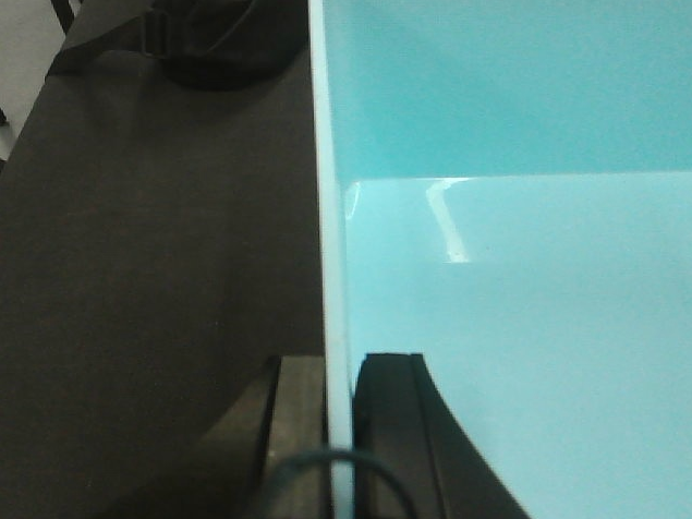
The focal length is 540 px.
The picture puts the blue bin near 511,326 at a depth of 21.9 cm.
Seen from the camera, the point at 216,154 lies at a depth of 58.8 cm.
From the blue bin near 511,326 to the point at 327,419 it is 15.0 cm.
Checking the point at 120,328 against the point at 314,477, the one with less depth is the point at 314,477.
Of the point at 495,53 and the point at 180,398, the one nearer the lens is the point at 495,53.
